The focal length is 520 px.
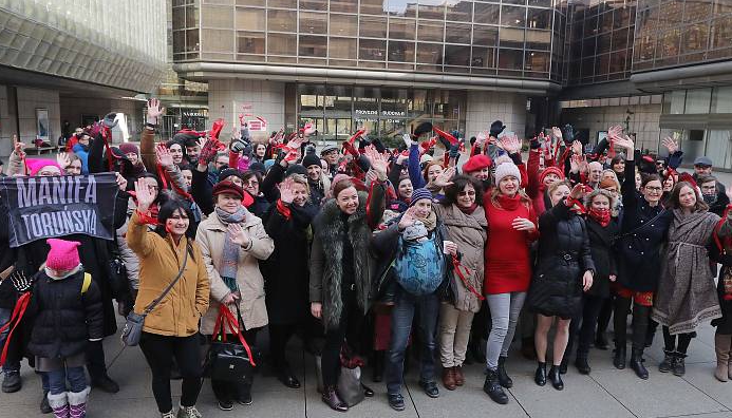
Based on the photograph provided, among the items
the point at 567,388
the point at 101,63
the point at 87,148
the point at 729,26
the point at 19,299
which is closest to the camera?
the point at 19,299

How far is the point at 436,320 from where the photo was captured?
4.52 metres

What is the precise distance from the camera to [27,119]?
1267 inches

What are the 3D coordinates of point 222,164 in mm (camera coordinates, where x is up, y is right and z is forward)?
(564, -1808, 6606)

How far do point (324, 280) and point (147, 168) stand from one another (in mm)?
2246

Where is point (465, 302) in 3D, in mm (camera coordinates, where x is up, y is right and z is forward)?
(-795, 844, 4440)

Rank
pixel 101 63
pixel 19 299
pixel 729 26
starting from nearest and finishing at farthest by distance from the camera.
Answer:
pixel 19 299 → pixel 729 26 → pixel 101 63

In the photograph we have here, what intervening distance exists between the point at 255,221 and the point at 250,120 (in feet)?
21.5

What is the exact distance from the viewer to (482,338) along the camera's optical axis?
549cm

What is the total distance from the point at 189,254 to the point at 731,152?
32.6m

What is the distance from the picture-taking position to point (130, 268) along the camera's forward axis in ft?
15.0

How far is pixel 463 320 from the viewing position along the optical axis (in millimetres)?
4576

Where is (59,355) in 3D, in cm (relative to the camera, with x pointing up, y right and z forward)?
(-103, -216, 368)

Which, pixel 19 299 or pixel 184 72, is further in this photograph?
pixel 184 72

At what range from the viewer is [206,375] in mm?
3933

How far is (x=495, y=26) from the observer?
40335 mm

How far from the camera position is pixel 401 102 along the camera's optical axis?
43.0 meters

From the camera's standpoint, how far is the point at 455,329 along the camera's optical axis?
15.2ft

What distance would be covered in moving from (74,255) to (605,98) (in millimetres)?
48926

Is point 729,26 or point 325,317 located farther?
point 729,26

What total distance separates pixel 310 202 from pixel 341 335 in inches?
46.9

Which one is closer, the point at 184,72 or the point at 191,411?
the point at 191,411

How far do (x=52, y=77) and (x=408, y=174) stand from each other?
29.6 m
